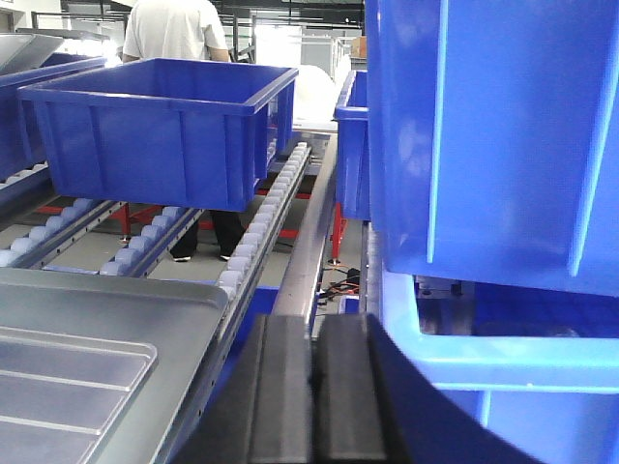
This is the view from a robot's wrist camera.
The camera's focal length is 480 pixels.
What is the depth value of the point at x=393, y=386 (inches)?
The camera is 3.2 in from the point at x=393, y=386.
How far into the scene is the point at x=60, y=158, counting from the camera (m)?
Somewhere near 0.734 m.
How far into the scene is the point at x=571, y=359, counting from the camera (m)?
About 0.219 m from the camera.
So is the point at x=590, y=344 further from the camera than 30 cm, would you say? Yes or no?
no
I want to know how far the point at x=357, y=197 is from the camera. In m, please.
0.702 m.
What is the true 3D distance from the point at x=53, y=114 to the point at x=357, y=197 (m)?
approx 0.463 m
